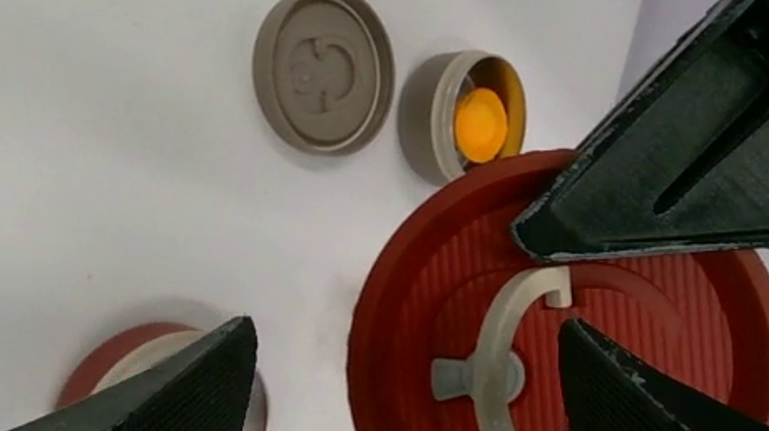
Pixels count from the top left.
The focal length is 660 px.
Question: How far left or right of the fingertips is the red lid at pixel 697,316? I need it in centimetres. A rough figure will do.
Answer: right: 8 centimeters

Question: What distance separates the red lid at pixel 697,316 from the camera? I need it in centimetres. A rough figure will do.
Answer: 18 centimeters

